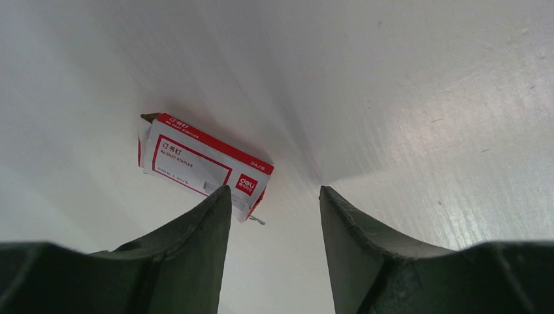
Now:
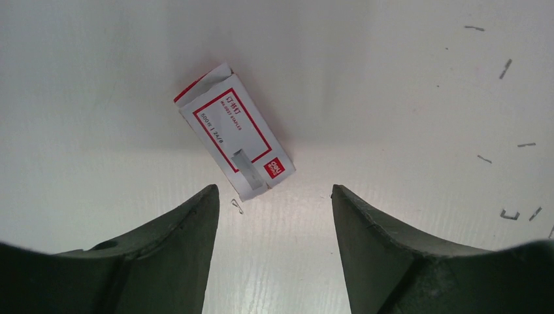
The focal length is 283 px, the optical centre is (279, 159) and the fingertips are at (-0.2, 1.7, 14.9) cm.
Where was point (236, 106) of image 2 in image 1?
[174, 148]
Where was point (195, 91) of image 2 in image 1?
[144, 149]
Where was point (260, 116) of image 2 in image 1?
[204, 145]
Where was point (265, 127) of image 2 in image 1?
[215, 153]
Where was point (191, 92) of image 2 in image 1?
[143, 151]
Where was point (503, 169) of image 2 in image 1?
out of view
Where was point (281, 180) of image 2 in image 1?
[260, 192]
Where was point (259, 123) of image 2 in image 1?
[205, 152]
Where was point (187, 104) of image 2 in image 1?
[144, 165]
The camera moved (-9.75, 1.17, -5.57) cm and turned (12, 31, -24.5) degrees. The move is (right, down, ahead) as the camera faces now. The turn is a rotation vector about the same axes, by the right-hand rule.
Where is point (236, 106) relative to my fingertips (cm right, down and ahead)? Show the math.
In image 1: (174, 148)
Lens distortion: small
With the camera's turn undone = (174, 148) rotated by (-12, -31, 24.5) degrees = (-57, 110)
Shift in x = -57 - 236 = -293 px
Pixels from centre = -57 - 279 = -336 px
Depth = (focal length × move right - pixels from centre × move ahead) / shift = (283 × (-9.75) - (-336) × (-5.57)) / (-293) = (-2759.25 - 1871.52) / (-293) = -4630.77 / (-293) = 15.8 cm
Right of the camera = (x - centre x) × depth / focal length = (236 - 279) × 15.8 / 283 = -2.4 cm
Down from the camera = (y - centre y) × depth / focal length = (106 - 159) × 15.8 / 283 = -3.0 cm
Offset = (right, down, depth) - fingertips = (-2.4, -3.0, 15.8) - (-0.2, 1.7, 14.9) = (-2.2, -4.7, 0.9) cm
Between the fingers? no
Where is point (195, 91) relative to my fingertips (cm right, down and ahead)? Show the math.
In image 1: (144, 149)
Lens distortion: small
With the camera's turn undone = (144, 149) rotated by (-12, -31, 24.5) degrees = (-121, 86)
Shift in x = -121 - 195 = -316 px
Pixels from centre = -121 - 279 = -400 px
Depth = (focal length × move right - pixels from centre × move ahead) / shift = (283 × (-9.75) - (-400) × (-5.57)) / (-316) = (-2759.25 - 2228) / (-316) = -4987.25 / (-316) = 15.8 cm
Right of the camera = (x - centre x) × depth / focal length = (195 - 279) × 15.8 / 283 = -4.7 cm
Down from the camera = (y - centre y) × depth / focal length = (91 - 159) × 15.8 / 283 = -3.8 cm
Offset = (right, down, depth) - fingertips = (-4.7, -3.8, 15.8) - (-0.2, 1.7, 14.9) = (-4.5, -5.5, 0.9) cm
Between the fingers? no
